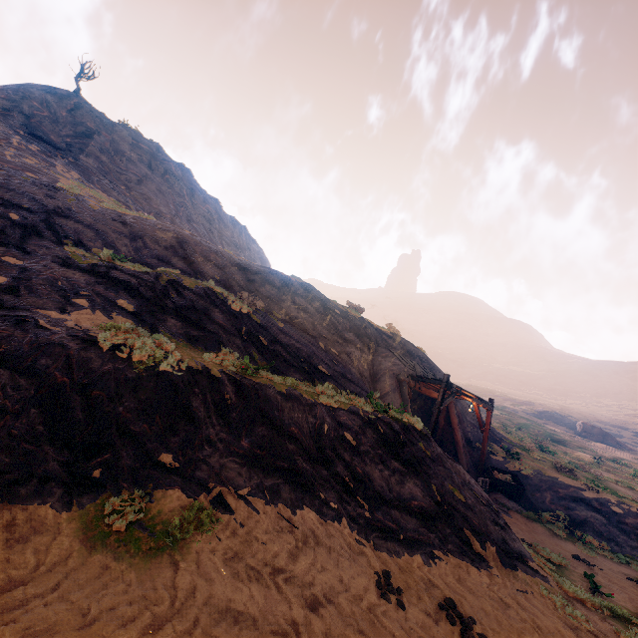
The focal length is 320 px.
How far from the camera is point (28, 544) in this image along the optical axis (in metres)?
3.42

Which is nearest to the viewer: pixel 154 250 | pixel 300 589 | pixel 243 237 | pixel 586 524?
pixel 300 589

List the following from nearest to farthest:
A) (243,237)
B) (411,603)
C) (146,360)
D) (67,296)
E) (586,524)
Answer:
(411,603) → (146,360) → (67,296) → (586,524) → (243,237)

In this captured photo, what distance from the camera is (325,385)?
10.2m

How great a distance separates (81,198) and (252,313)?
983cm

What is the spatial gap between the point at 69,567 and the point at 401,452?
6.94 meters

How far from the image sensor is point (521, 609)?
5617 mm

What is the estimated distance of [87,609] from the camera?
9.79ft

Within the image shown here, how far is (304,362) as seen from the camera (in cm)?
1156

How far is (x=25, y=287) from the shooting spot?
7.42 meters

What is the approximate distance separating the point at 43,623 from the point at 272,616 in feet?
7.13

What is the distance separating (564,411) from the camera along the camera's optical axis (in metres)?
67.2

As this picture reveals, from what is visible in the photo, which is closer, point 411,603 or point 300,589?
point 300,589

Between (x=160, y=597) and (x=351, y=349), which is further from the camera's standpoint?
(x=351, y=349)

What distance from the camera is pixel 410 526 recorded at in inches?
263

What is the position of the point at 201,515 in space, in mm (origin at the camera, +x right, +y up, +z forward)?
(-1631, -2741, 4441)

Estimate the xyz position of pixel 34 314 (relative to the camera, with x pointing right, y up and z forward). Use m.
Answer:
(-5.68, 0.09, 6.37)

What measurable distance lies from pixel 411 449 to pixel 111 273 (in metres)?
9.94

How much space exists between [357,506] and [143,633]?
4284 mm

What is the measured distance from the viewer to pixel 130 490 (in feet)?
15.0

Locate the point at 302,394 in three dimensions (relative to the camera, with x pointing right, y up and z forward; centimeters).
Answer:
(-41, -189, 803)

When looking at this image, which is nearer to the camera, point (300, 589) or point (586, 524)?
point (300, 589)

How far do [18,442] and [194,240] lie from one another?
41.4ft
